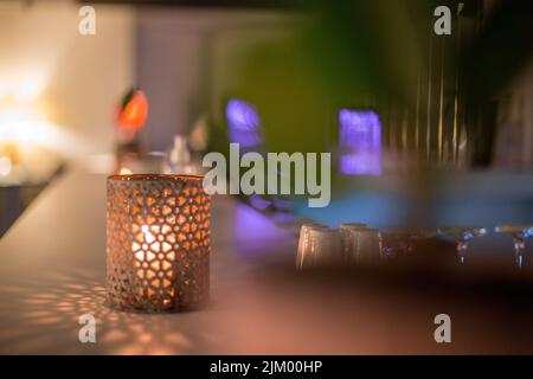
How wide is the lit candle at (158,242), for grasping purposes?
A: 44 millimetres B: 73 millimetres C: 15 millimetres D: 26 millimetres
Answer: B
Find the depth of the lit candle at (158,242).
A: 1376 millimetres B: 2392 millimetres C: 455 millimetres D: 791 millimetres
Answer: D
